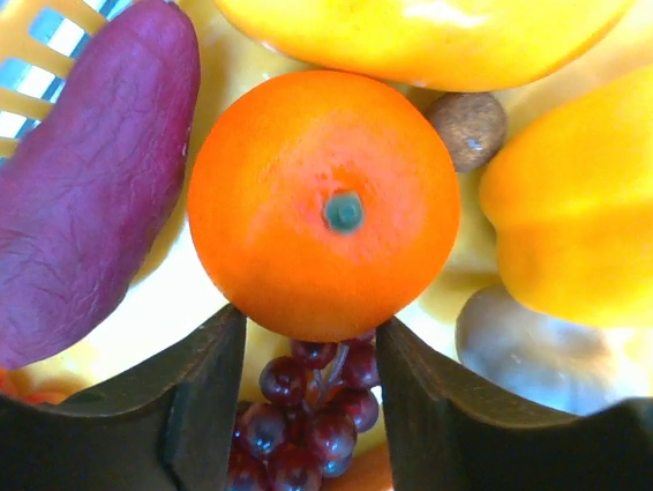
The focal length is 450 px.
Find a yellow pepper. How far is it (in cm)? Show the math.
Location: (577, 192)
Edges: (576, 99), (576, 321)
Span in the image = 321 - 99 = 222 px
True span: about 6.0 cm
Distance from the camera = focal length * true span / span in the image = 450 * 6.0 / 222 = 12.2 cm
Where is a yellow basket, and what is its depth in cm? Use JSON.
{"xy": [237, 62], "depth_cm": 15.5}
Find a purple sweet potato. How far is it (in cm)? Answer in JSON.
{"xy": [69, 217], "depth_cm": 11.8}
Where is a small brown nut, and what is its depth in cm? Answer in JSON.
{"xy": [470, 120], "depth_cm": 13.8}
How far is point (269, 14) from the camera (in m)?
0.11
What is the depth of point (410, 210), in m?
0.11
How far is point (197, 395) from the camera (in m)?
0.09
